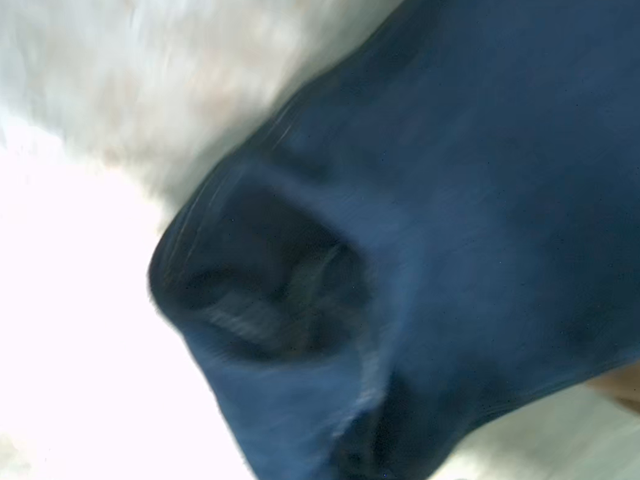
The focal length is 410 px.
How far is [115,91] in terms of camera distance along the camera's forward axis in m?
0.141

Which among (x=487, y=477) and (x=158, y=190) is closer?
(x=158, y=190)

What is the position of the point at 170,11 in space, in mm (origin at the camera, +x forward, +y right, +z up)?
(141, -53, 75)

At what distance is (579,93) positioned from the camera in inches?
7.96

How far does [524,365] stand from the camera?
0.849ft

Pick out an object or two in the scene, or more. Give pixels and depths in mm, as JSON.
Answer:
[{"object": "denim skirt", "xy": [532, 195], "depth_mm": 215}]

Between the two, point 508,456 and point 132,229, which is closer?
point 132,229

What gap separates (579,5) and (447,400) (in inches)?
7.58

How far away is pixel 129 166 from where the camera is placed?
0.151m

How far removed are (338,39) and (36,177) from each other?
0.126m

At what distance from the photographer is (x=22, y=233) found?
141 mm

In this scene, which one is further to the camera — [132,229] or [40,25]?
[132,229]

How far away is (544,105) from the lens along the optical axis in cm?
20.0

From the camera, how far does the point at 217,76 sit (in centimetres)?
15.4

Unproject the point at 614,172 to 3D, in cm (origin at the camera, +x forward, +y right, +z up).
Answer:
(22.0, 13.6, 2.9)

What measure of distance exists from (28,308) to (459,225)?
19.5cm

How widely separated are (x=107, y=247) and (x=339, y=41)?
122 millimetres

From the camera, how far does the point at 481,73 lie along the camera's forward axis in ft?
0.620
